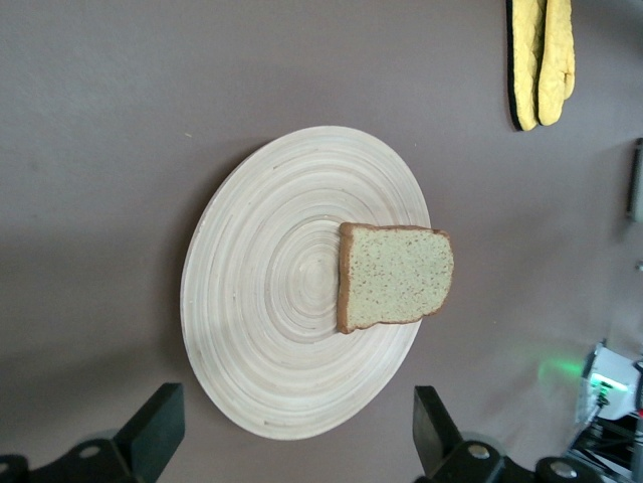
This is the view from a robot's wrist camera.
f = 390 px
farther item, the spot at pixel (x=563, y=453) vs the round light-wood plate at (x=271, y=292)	the spot at pixel (x=563, y=453)
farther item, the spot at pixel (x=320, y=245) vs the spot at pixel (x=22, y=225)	the spot at pixel (x=320, y=245)
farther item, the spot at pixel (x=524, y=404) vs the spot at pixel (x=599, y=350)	the spot at pixel (x=599, y=350)
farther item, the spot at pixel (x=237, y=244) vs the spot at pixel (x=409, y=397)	the spot at pixel (x=409, y=397)
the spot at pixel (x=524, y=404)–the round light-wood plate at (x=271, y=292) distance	29 inches
